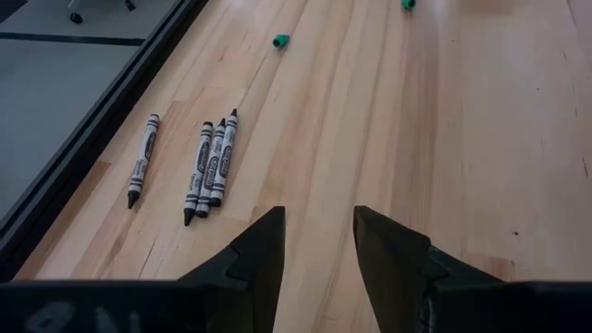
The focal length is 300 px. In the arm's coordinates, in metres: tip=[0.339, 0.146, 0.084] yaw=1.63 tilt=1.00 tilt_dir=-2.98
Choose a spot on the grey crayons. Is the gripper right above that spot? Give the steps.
Grey crayons: pixel (208, 166)
Spot straight below the gripper: (339, 286)
Gap right in the image ≈ -0.091 m
Gap up in the image ≈ 0.088 m
Image right, in the arm's axes = (cos(yaw), sin(yaw)) = (cos(1.63), sin(1.63)) = (-0.059, 0.998)
Image up, in the arm's axes = (-sin(yaw), cos(yaw)) = (-0.998, -0.059)
Move = gap right · image right + gap up · image up = -0.091 · (-0.059, 0.998) + 0.088 · (-0.998, -0.059) = (-0.082, -0.096) m
New position = tip + move = (0.339, 0.146) + (-0.082, -0.096) = (0.257, 0.050) m
Length of the move = √((-0.082)² + (-0.096)²) = 0.126 m
Lined up (within 0.02 m)? 0.126 ≥ 0.02, so no
